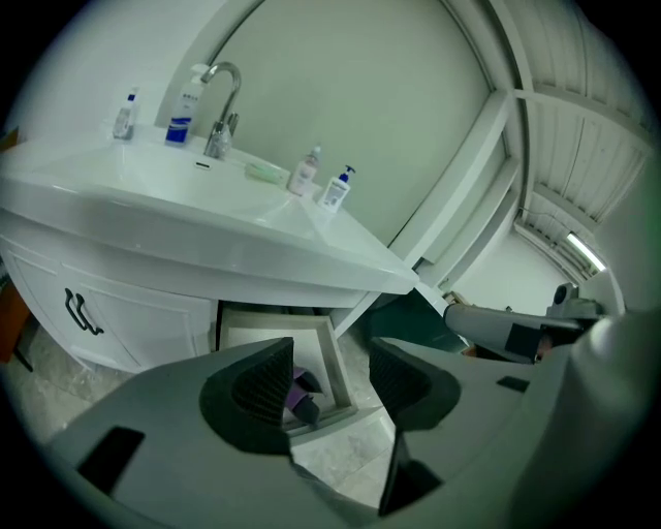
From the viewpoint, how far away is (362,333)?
1.239 metres

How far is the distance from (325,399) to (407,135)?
4.166ft

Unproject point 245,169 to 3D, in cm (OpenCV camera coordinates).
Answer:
(-25.2, -27.0, 37.7)

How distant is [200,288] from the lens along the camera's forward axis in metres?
0.173

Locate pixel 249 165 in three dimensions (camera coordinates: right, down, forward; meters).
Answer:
(-0.240, -0.281, 0.376)

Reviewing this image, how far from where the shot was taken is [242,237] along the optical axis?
12.3 cm

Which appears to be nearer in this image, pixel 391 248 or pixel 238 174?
pixel 238 174

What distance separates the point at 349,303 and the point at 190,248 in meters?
0.298

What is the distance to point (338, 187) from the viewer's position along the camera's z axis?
19.16 inches

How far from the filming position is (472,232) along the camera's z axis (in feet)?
5.034

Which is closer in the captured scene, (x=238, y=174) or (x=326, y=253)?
(x=326, y=253)

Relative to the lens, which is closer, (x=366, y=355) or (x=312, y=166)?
(x=312, y=166)

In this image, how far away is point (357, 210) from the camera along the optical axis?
99.3 cm

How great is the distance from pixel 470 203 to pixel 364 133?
157.2 centimetres

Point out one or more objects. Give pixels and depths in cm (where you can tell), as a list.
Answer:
- dark handle (79, 309)
- drawer (239, 330): 29.7 cm

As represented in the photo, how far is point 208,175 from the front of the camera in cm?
32.2

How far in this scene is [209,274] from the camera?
0.164 meters

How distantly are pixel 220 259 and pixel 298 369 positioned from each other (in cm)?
21.3
